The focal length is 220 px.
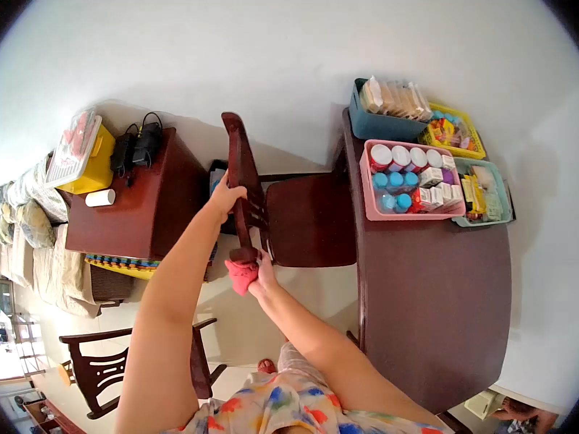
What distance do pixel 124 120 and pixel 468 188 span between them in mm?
1386

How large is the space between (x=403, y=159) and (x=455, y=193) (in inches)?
8.34

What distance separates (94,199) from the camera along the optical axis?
2.283 ft

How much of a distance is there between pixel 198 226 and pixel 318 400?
1.209 feet

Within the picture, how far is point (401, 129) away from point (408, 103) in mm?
124

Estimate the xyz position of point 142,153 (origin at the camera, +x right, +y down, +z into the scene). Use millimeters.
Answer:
(-576, -254, 712)

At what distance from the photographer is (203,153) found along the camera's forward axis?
103.6 cm

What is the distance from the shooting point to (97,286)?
2.897 ft

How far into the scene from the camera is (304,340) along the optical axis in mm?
386

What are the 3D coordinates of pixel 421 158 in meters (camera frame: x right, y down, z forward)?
(0.415, -0.185, 0.591)

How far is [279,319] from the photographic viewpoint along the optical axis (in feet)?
1.430

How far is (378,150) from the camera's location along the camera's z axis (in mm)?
589

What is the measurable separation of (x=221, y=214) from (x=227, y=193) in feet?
0.183

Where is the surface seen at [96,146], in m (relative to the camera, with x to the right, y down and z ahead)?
(-0.760, -0.290, 0.597)

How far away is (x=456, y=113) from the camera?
66.7 centimetres

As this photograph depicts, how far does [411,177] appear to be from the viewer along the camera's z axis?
62.1 centimetres

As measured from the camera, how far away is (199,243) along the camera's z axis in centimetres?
38.2
